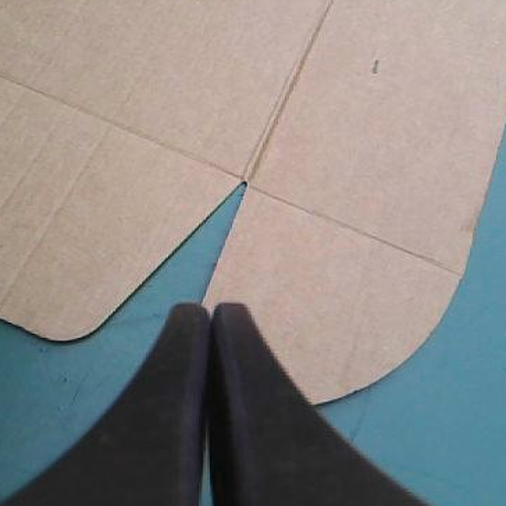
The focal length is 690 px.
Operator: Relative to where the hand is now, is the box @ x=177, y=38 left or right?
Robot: left
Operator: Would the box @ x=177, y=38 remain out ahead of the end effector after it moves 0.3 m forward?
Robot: nope
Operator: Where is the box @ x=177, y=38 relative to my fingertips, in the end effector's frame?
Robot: 0.013 m left, 0.021 m up and 0.203 m forward
